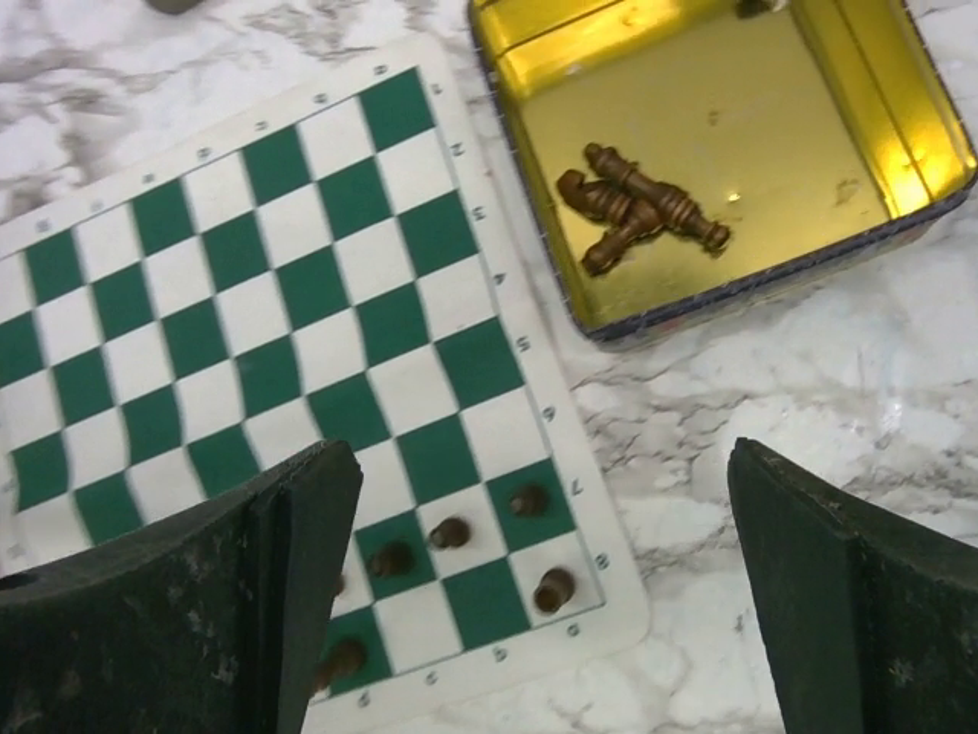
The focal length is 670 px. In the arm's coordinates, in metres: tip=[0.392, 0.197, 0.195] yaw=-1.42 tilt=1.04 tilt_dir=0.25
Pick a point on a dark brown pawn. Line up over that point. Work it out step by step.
Dark brown pawn: at (557, 587)
Where the gripper would land: (615, 466)
Gap right in the picture ≈ -0.028 m
Gap up in the picture ≈ -0.055 m
Picture right, in the arm's axes = (cos(yaw), sin(yaw)) = (cos(-1.42), sin(-1.42)) = (0.150, -0.989)
Picture up, in the arm's axes = (-sin(yaw), cos(yaw)) = (0.989, 0.150)
Move = gap right · picture right + gap up · picture up = -0.028 · (0.150, -0.989) + (-0.055) · (0.989, 0.150) = (-0.059, 0.019) m
New position = tip + move = (0.392, 0.197) + (-0.059, 0.019) = (0.333, 0.216) m
Distance to move = √((-0.059)² + 0.019²) = 0.062 m
Lined up before the move (within 0.02 m)? 0.062 ≥ 0.02, so no
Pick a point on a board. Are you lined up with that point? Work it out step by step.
Board: at (265, 298)
Where the gripper would land: (615, 466)
Gap right in the picture ≈ -0.186 m
Gap up in the picture ≈ 0.092 m
Picture right, in the arm's axes = (cos(yaw), sin(yaw)) = (cos(-1.42), sin(-1.42)) = (0.150, -0.989)
Picture up, in the arm's axes = (-sin(yaw), cos(yaw)) = (0.989, 0.150)
Move = gap right · picture right + gap up · picture up = -0.186 · (0.150, -0.989) + 0.092 · (0.989, 0.150) = (0.063, 0.198) m
New position = tip + move = (0.392, 0.197) + (0.063, 0.198) = (0.455, 0.395) m
Distance to move = √(0.063² + 0.198²) = 0.208 m
Lined up (within 0.02 m)? 0.208 ≥ 0.02, so no
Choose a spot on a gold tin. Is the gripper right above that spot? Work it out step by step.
Gold tin: at (777, 107)
Where the gripper would land: (615, 466)
Gap right in the picture ≈ 0.084 m
Gap up in the picture ≈ 0.171 m
Picture right, in the arm's axes = (cos(yaw), sin(yaw)) = (cos(-1.42), sin(-1.42)) = (0.150, -0.989)
Picture up, in the arm's axes = (-sin(yaw), cos(yaw)) = (0.989, 0.150)
Move = gap right · picture right + gap up · picture up = 0.084 · (0.150, -0.989) + 0.171 · (0.989, 0.150) = (0.182, -0.057) m
New position = tip + move = (0.392, 0.197) + (0.182, -0.057) = (0.574, 0.140) m
Distance to move = √(0.182² + (-0.057)²) = 0.191 m
Lined up (within 0.02 m)? 0.191 ≥ 0.02, so no
